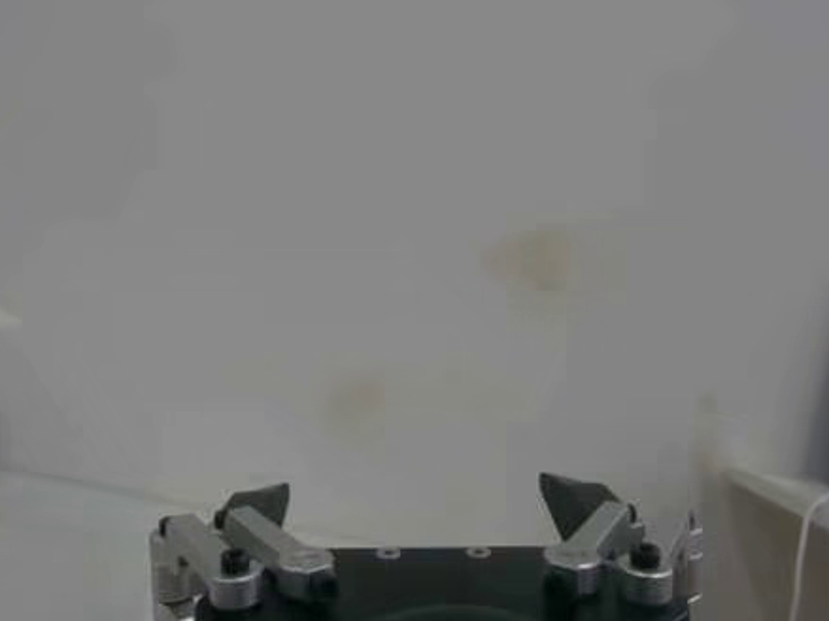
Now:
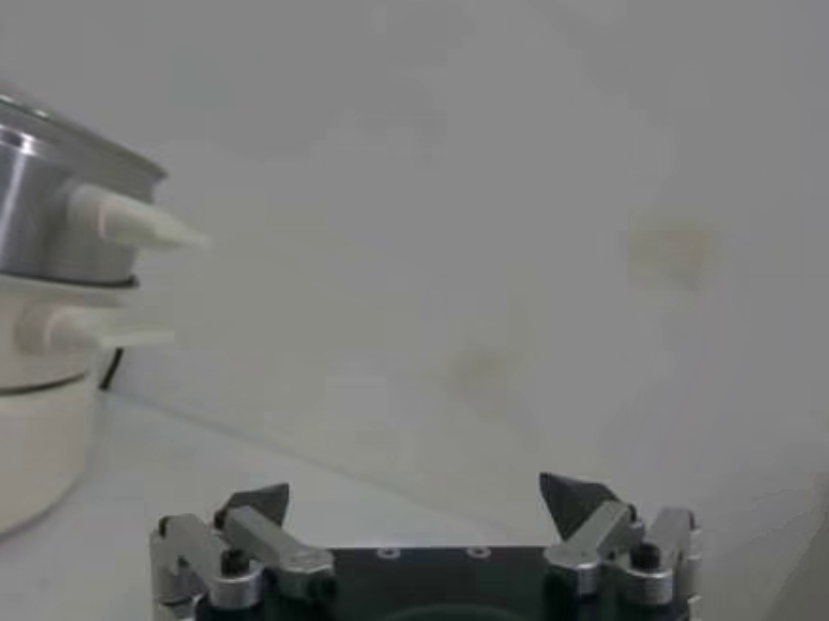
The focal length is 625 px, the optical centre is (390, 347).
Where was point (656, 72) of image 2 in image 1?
[494, 91]
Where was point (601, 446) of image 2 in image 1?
[486, 456]
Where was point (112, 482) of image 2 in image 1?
out of view
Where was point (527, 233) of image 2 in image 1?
[389, 257]
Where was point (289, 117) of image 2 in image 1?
[140, 167]
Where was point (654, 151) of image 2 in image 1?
[501, 167]
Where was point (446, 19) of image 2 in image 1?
[286, 57]
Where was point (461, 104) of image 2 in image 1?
[310, 139]
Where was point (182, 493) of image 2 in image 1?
[48, 567]
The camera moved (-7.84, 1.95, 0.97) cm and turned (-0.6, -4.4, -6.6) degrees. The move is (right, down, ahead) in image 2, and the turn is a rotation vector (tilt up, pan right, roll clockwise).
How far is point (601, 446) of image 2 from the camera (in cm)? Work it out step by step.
Same point in image 1: (486, 456)
Lens distortion: small
Corrected for the turn = (486, 456) rotated by (0.6, 4.4, 6.6) degrees = (522, 464)
Shift in x = 522 - 601 = -79 px
Pixels from centre = 522 - 390 = 132 px
Depth = (focal length × move right - pixels from centre × move ahead) / shift = (625 × (-7.84) - 132 × 0.97) / (-79) = (-4900 - 128.04) / (-79) = -5028.04 / (-79) = 63.6 cm
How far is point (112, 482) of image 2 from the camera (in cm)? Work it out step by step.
Same point in image 1: out of view, so can't triangulate
Depth by eye ≈ 45.6 cm
